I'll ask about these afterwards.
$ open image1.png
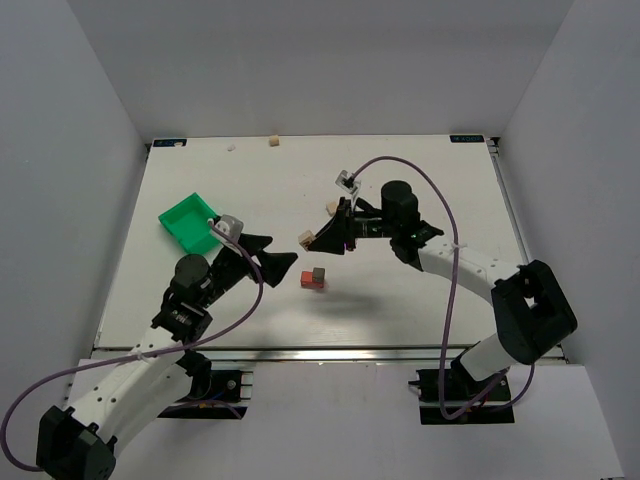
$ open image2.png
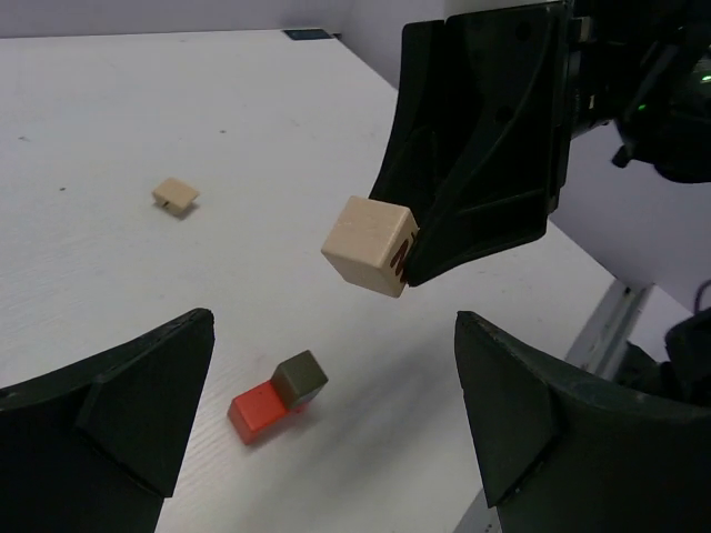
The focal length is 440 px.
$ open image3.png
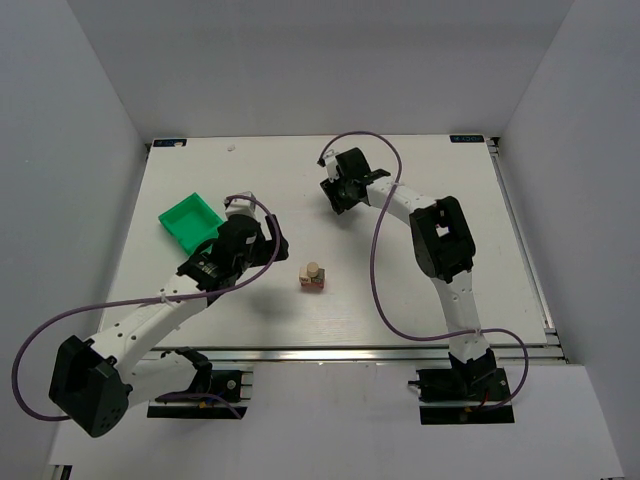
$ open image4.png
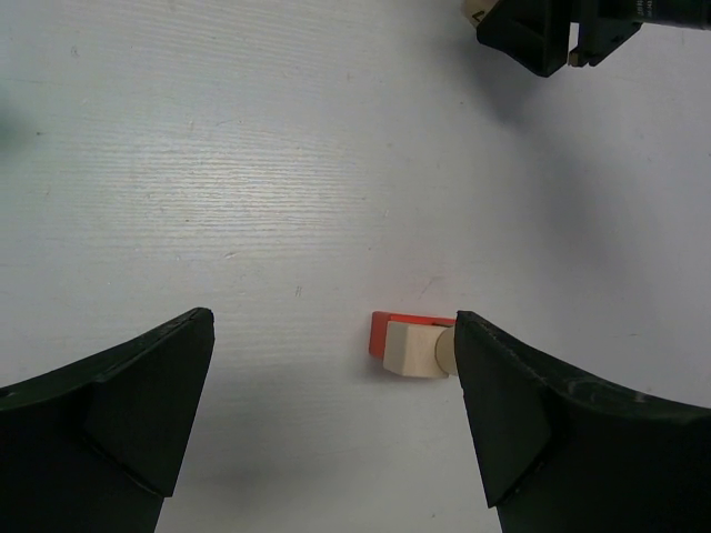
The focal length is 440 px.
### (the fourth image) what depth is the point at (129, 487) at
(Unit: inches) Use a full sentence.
The range from the camera to the point at (129, 487) is 3.7 in.

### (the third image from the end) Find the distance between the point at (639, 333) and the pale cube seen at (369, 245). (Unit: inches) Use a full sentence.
Between the point at (639, 333) and the pale cube seen at (369, 245), the distance is 23.4 in.

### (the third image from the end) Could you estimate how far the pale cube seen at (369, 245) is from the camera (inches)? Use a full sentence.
The scene depth at the pale cube seen at (369, 245) is 6.9 in.

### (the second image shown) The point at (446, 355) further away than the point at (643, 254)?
Nope

